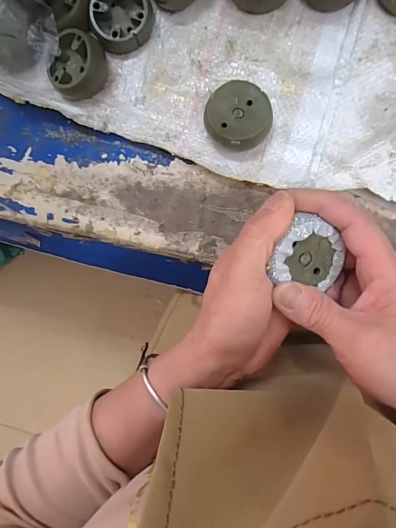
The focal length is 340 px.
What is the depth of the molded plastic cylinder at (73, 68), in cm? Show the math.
Opposite edges: (77, 28), (77, 101)
True span ≈ 6.2 cm
Span in the image = 101 − 28 = 73 px
Distance from the camera = focal length × true span ÷ span in the image = 340 × 6.2 ÷ 73 = 28.9 cm
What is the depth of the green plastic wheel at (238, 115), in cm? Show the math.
Opposite edges: (238, 80), (238, 150)
True span ≈ 5.7 cm
Span in the image = 150 − 80 = 70 px
Distance from the camera = focal length × true span ÷ span in the image = 340 × 5.7 ÷ 70 = 27.7 cm
